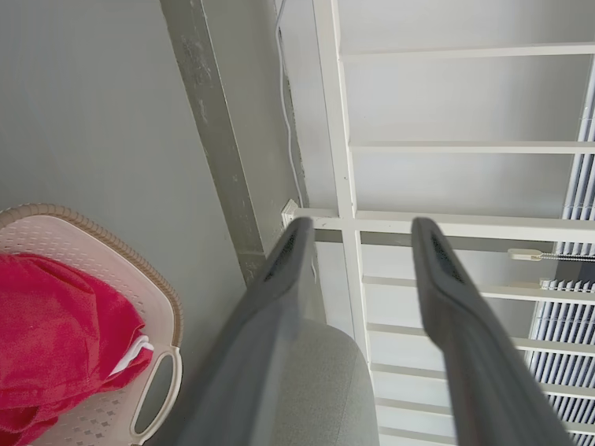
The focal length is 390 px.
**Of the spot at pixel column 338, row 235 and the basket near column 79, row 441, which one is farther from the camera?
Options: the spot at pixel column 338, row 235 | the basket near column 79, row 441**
the spot at pixel column 338, row 235

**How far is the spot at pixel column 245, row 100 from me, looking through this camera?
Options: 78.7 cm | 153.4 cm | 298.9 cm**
78.7 cm

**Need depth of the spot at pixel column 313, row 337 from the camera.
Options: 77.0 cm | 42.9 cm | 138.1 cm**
77.0 cm

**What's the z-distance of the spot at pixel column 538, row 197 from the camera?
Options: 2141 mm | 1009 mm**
1009 mm

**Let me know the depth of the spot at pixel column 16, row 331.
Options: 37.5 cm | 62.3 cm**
37.5 cm

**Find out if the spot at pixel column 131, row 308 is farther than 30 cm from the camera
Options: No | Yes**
Yes

